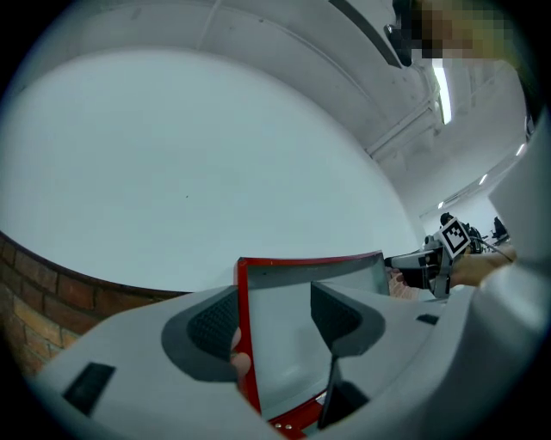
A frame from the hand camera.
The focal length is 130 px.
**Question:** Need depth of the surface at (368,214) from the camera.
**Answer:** 17.3 in or so.

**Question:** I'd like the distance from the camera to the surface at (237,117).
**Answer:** The depth is 10.4 in.

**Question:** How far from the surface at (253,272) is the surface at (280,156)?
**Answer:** That's roughly 9.7 in.

